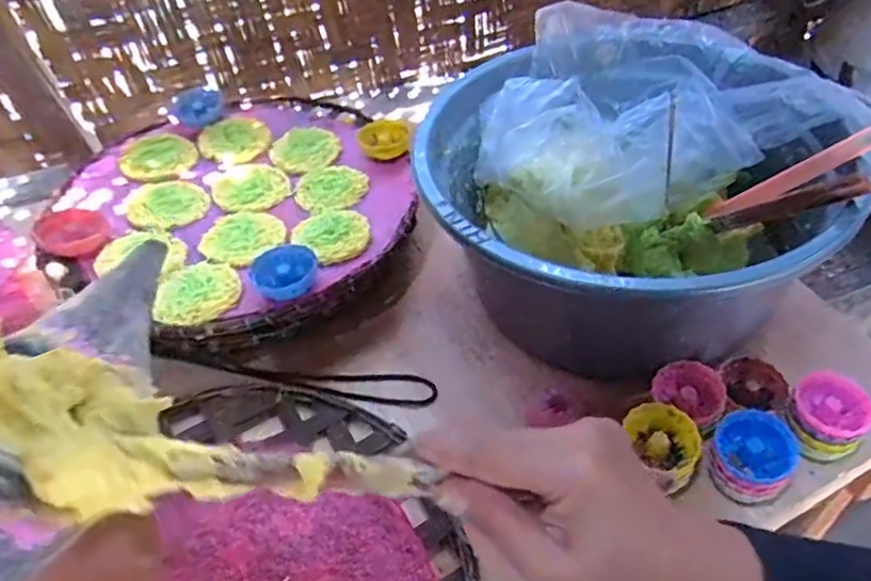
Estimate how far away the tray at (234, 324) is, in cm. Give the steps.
Endpoints: (52, 285), (411, 184)
True size: about 41.9 cm
Size in the image = sqrt((411 - 52)^2 + (285 - 184)^2) = 373 px
Focal length: about 620 px
Depth = focal length * true size / size in the image = 620 * 41.9 / 373 = 69.6 cm
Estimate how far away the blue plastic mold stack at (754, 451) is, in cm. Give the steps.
Endpoints: (754, 409), (754, 505)
True size: about 7.9 cm
Size in the image = 505 - 409 = 96 px
Depth = focal length * true size / size in the image = 620 * 7.9 / 96 = 51.0 cm
